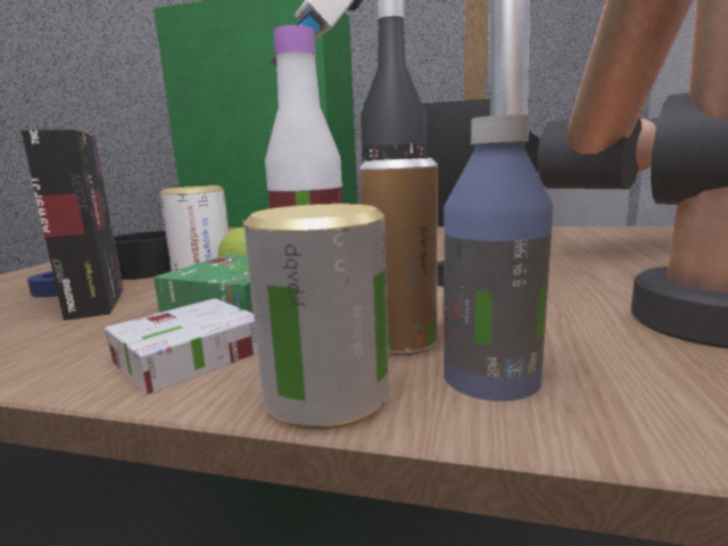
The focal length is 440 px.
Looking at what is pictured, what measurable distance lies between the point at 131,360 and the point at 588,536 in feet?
3.251

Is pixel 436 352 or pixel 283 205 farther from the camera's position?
pixel 283 205

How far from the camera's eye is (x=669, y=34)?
363mm

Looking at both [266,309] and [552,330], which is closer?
[266,309]

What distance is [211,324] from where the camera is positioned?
12.26 inches

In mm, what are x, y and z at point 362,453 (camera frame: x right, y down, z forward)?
(-1, 88, 215)

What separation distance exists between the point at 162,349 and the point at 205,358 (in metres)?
0.030

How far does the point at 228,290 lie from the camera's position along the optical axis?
0.371m

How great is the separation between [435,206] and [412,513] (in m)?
0.894

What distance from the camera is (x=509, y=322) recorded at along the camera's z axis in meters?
0.237

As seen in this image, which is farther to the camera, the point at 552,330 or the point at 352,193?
the point at 352,193

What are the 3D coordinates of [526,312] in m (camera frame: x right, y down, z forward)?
(0.087, 0.021, 0.237)

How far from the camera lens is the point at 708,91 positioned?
0.946 feet

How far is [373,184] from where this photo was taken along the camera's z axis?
28.5 centimetres

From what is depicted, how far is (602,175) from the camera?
48.4 centimetres

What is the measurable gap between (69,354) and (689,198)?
47.6 cm

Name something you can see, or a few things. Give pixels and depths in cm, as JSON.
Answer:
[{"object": "can", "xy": [193, 223], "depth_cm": 51.8}, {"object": "box", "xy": [181, 344], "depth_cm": 28.2}, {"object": "bottle", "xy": [496, 266], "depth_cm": 23.0}]

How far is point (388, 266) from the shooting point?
0.293m
